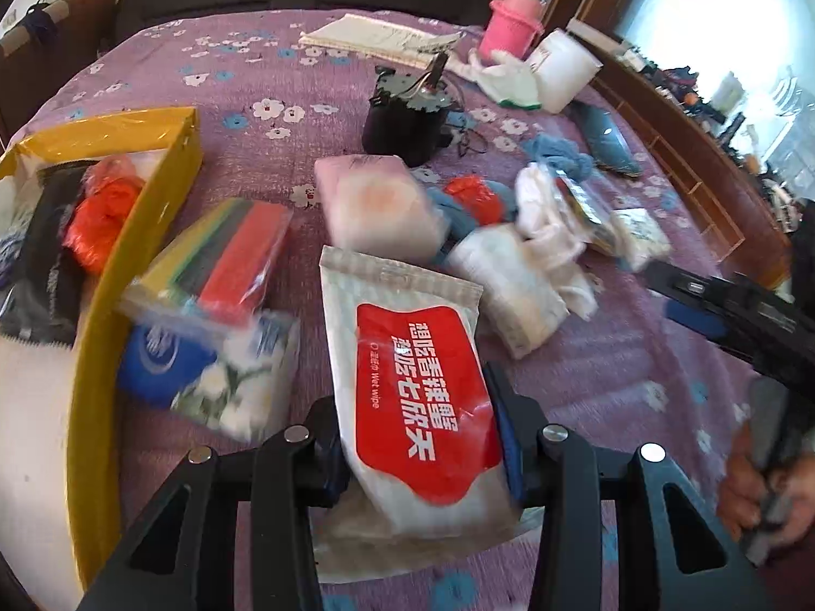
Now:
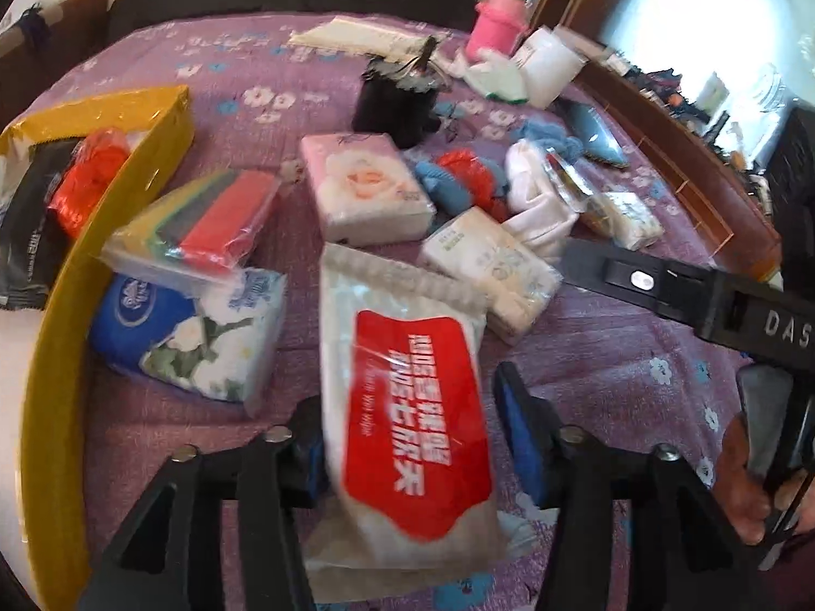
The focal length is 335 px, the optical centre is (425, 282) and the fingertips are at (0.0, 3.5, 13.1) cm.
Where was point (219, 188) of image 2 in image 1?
[231, 226]
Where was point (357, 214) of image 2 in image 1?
[368, 237]
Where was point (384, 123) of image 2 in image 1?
[395, 138]
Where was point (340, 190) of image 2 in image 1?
[351, 213]
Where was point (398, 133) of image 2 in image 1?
[409, 153]
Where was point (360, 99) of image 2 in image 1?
[370, 120]
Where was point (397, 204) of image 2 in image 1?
[408, 227]
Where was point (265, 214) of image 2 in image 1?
[278, 252]
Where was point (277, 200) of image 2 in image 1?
[289, 234]
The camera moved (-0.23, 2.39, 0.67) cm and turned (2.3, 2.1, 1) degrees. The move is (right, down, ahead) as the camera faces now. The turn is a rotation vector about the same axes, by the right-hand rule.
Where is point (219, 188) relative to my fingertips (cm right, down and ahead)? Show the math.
In image 1: (231, 226)
Lens distortion: too large to triangulate
Depth by eye ≈ 12.8 cm
Right of the camera ≈ -9.5 cm
Down from the camera ≈ -4.3 cm
Offset = (right, down, depth) - fingertips = (-9.5, -4.3, 12.8) - (0.0, 3.5, 13.1) = (-9.5, -7.8, -0.3) cm
Would the fingertips close on that exact spot? no
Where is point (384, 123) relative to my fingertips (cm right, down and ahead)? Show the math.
In image 1: (395, 138)
Lens distortion: too large to triangulate
Depth by eye ≈ 21.9 cm
Right of the camera ≈ -3.0 cm
Down from the camera ≈ -11.4 cm
Offset = (right, down, depth) - fingertips = (-3.0, -11.4, 21.9) - (0.0, 3.5, 13.1) = (-3.0, -14.9, 8.8) cm
Would the fingertips close on that exact spot? no
